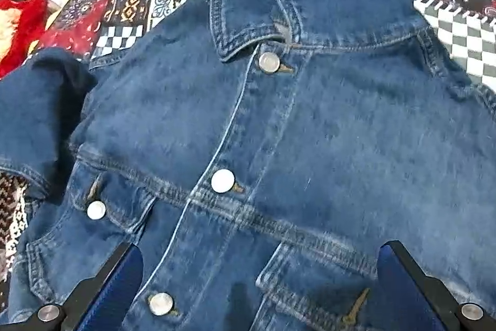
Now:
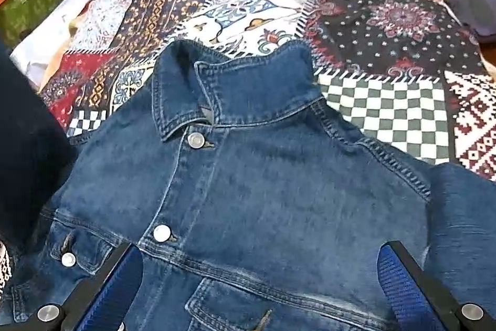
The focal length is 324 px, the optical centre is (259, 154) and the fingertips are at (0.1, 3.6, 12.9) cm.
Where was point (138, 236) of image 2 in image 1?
[192, 183]
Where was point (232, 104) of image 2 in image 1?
[317, 21]
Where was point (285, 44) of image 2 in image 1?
out of view
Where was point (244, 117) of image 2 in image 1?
[332, 38]
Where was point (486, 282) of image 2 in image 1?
out of view
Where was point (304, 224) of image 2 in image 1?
[403, 179]
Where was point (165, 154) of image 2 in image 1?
[226, 78]
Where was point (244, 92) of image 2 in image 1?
[332, 7]
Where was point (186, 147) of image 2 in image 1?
[256, 70]
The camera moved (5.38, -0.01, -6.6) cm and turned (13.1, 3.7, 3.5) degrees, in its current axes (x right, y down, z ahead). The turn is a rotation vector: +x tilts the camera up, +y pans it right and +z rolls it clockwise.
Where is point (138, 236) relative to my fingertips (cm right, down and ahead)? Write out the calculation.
Same point in image 1: (192, 183)
Lens distortion: too large to triangulate
Depth by eye ≈ 29.3 cm
Right of the camera ≈ -11.8 cm
Down from the camera ≈ 8.0 cm
From the fingertips = (right, down, depth) − fingertips = (-11.8, 8.0, 29.3) − (0.1, 3.6, 12.9) = (-11.9, 4.4, 16.4) cm
Is that point where the fingertips would close? no
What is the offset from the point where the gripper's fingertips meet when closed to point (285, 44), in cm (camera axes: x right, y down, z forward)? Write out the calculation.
Same point in image 1: out of view, so can't triangulate
Depth by eye ≈ 33.3 cm
Right of the camera ≈ 2.7 cm
Down from the camera ≈ -11.8 cm
From the fingertips = (right, down, depth) − fingertips = (2.7, -11.8, 33.3) − (0.1, 3.6, 12.9) = (2.6, -15.4, 20.4) cm
Is that point where the fingertips would close? no
